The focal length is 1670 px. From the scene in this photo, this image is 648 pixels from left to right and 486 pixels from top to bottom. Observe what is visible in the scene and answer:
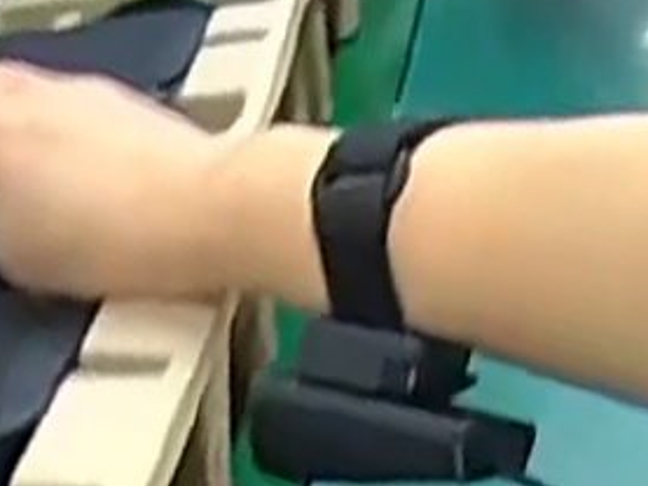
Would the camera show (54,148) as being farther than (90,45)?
No

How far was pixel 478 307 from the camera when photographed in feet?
1.312

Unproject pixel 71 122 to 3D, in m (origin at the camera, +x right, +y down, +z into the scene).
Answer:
(-0.073, -0.035, 0.486)

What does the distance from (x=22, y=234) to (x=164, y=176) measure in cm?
5.2

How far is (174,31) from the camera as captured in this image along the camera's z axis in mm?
678

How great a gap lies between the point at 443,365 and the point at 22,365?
11.9 cm

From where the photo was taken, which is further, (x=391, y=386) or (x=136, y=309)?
(x=136, y=309)

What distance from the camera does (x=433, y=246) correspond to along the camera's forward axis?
0.399 m

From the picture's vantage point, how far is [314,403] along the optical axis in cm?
42.2

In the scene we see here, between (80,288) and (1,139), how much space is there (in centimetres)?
4.9

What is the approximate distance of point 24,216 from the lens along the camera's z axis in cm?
48.5

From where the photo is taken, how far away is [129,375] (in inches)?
17.75

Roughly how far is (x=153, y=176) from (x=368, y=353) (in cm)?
9.2

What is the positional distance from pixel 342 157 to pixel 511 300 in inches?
2.50

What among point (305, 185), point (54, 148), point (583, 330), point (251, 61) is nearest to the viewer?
point (583, 330)

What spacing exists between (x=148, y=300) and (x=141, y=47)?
217 mm

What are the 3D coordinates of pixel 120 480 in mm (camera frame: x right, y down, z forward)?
(-48, 56, 402)

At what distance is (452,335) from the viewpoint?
412 millimetres

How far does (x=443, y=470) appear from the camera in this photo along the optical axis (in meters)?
0.404

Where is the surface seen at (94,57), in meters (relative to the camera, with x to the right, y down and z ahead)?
(-0.093, -0.076, 0.680)

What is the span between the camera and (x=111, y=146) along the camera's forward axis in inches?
18.82

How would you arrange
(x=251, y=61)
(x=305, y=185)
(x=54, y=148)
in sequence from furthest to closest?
(x=251, y=61) → (x=54, y=148) → (x=305, y=185)

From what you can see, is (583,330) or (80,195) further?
(80,195)
